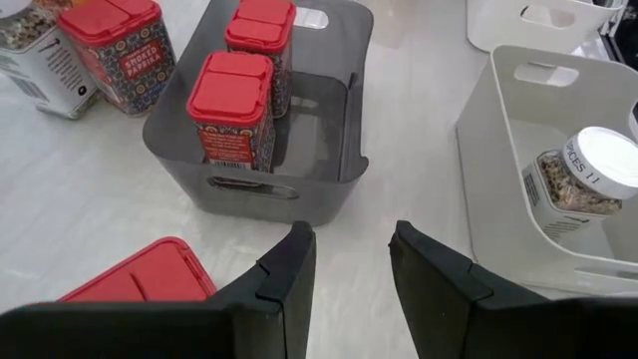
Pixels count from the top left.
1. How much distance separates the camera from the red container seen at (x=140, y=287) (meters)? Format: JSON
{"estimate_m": 0.156}
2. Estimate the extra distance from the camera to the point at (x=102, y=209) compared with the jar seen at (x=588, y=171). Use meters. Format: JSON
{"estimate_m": 0.066}
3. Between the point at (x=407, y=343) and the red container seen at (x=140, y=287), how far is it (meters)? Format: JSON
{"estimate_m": 0.173}
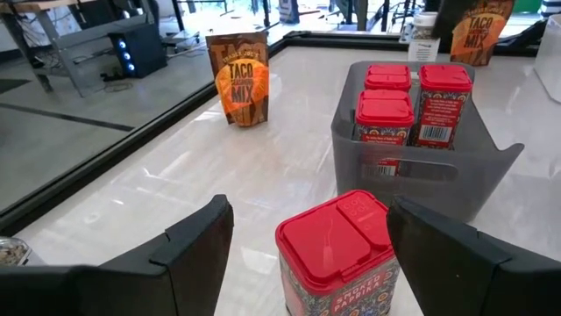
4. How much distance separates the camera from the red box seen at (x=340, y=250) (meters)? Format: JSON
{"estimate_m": 0.136}
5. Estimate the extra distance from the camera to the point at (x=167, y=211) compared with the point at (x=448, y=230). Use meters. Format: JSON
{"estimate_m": 0.214}
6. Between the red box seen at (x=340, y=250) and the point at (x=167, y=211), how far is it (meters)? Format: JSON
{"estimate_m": 0.211}
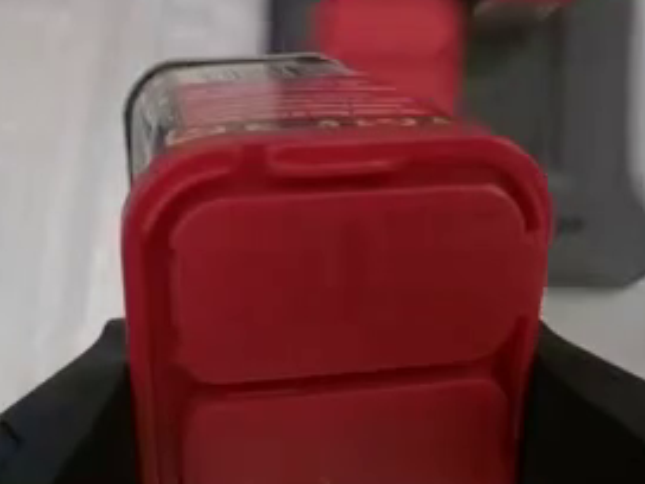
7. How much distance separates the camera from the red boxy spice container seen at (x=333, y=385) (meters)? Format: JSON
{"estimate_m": 0.089}
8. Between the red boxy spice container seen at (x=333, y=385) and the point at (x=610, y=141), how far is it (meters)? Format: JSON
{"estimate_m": 0.237}
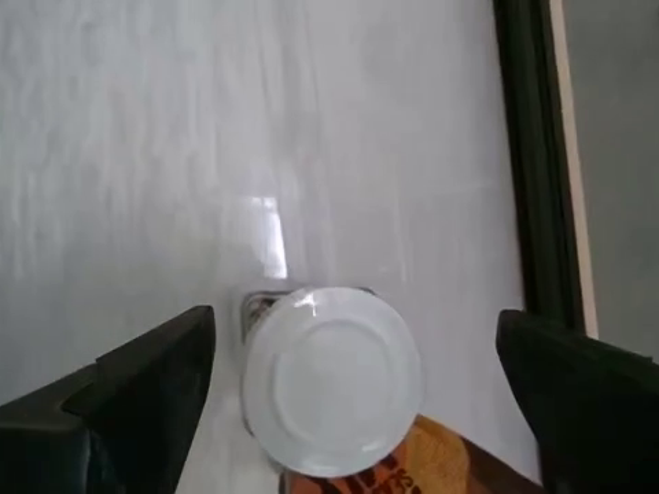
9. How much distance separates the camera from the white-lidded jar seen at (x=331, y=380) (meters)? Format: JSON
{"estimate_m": 0.106}
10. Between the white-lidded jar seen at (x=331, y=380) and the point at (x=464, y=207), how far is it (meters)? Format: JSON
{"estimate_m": 0.166}
